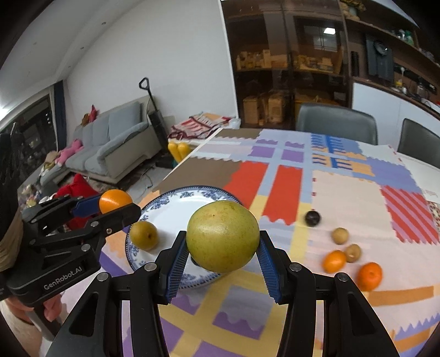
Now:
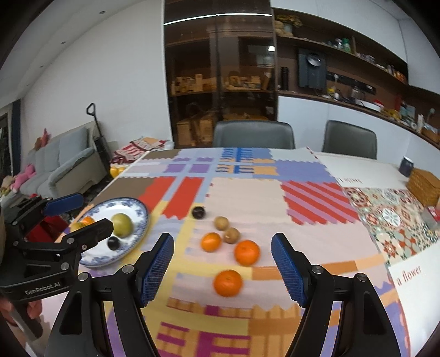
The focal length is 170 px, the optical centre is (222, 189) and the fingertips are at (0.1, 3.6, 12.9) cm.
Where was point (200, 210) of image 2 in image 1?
[316, 216]
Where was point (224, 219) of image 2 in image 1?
[344, 230]
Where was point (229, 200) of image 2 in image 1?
[338, 203]
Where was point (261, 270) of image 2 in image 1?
[377, 295]
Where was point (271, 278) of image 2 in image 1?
[384, 303]
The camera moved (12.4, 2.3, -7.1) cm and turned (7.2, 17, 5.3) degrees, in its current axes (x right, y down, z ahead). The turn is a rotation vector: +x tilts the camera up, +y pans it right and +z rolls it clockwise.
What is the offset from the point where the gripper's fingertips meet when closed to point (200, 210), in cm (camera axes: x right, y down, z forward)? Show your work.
In image 1: (316, 216)
Lens distortion: too large to triangulate
Estimated depth ≈ 33.5 cm
Right of the camera ≈ -4.4 cm
Down from the camera ≈ 4.3 cm
From the fingertips = (right, down, depth) − fingertips = (-4.4, 4.3, 33.5) − (0.1, 3.6, 12.9) = (-4.5, 0.7, 20.6) cm
Between the fingers? no
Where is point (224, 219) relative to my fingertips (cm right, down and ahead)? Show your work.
In image 1: (344, 230)
Lens distortion: too large to triangulate
Estimated depth ≈ 30.8 cm
Right of the camera = (x − centre x) × depth ÷ focal length = (224 − 222) × 30.8 ÷ 170 = 0.4 cm
Down from the camera = (y − centre y) × depth ÷ focal length = (219 − 189) × 30.8 ÷ 170 = 5.4 cm
From the fingertips = (right, down, depth) − fingertips = (0.4, 5.4, 30.8) − (0.1, 3.6, 12.9) = (0.3, 1.8, 17.9) cm
Between the fingers? no
